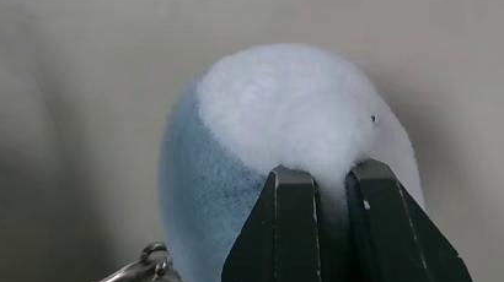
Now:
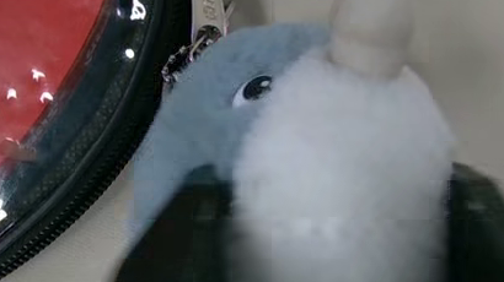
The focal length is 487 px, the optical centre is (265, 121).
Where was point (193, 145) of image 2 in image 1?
moved
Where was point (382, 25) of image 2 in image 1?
moved
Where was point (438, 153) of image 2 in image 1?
moved
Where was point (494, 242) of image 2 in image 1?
on the gripper
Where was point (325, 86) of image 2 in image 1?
moved
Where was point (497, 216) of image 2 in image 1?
on the gripper
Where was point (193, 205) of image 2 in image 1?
on the gripper
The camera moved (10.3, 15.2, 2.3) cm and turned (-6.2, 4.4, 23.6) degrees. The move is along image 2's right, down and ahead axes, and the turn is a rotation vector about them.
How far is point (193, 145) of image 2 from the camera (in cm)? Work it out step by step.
Same point in image 1: it moved, so can't triangulate
Estimated depth ≈ 9.4 cm
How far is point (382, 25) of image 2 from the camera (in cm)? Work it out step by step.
Same point in image 1: it moved, so can't triangulate
Estimated depth ≈ 7.2 cm
